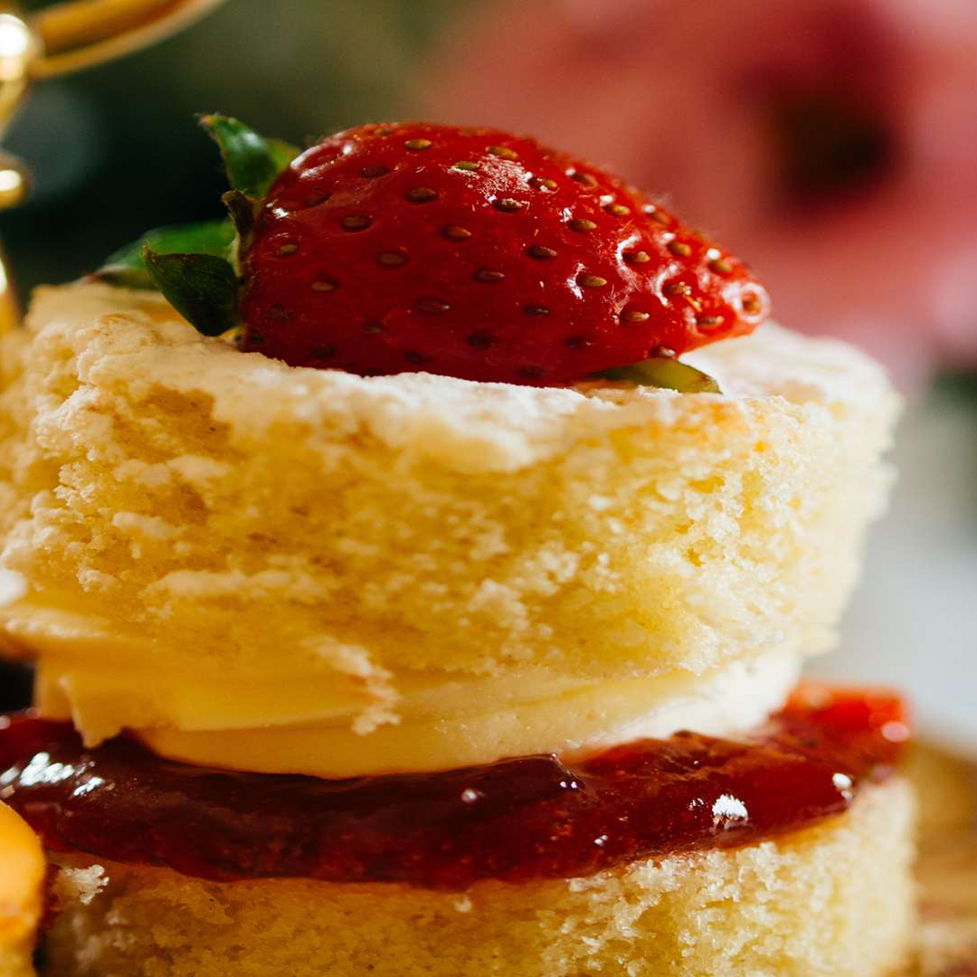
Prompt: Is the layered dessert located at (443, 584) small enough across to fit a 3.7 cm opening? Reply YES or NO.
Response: NO

